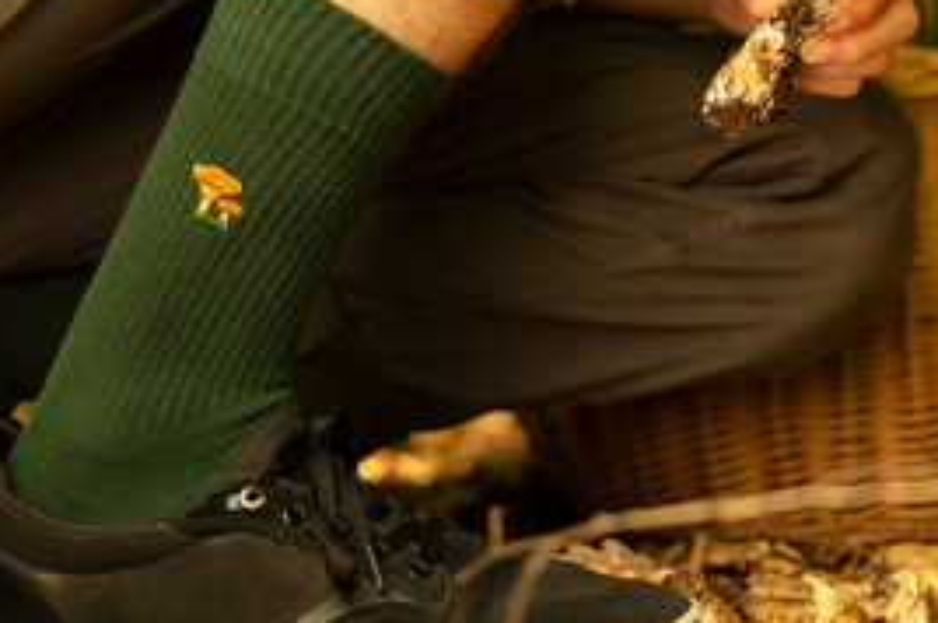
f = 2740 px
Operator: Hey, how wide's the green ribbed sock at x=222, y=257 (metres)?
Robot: roughly 0.076 m
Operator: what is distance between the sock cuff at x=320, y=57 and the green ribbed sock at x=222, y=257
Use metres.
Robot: roughly 0.082 m
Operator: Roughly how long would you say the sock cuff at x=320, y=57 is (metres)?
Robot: roughly 0.085 m
